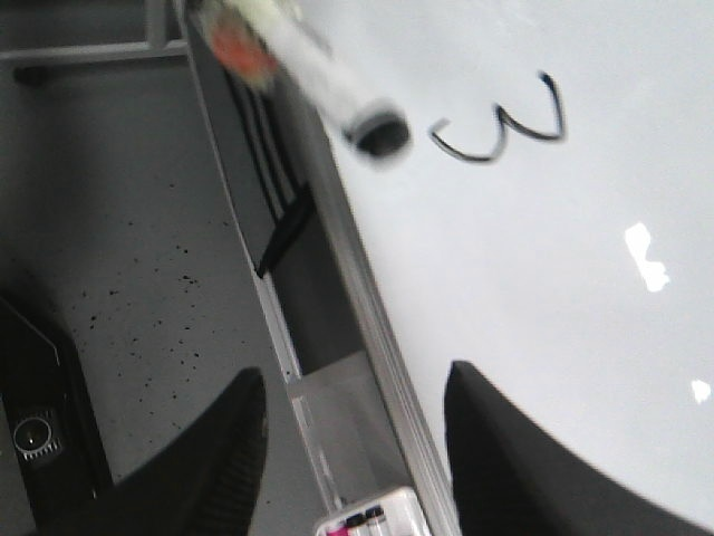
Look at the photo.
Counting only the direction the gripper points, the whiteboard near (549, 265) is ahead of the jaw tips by 13.8 centimetres.
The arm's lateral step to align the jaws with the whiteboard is 8.9 centimetres to the right.
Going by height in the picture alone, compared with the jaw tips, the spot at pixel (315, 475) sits lower.
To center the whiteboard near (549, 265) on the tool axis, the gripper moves 8.9 centimetres to the right and 2.3 centimetres down.
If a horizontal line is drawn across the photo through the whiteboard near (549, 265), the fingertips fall below it.
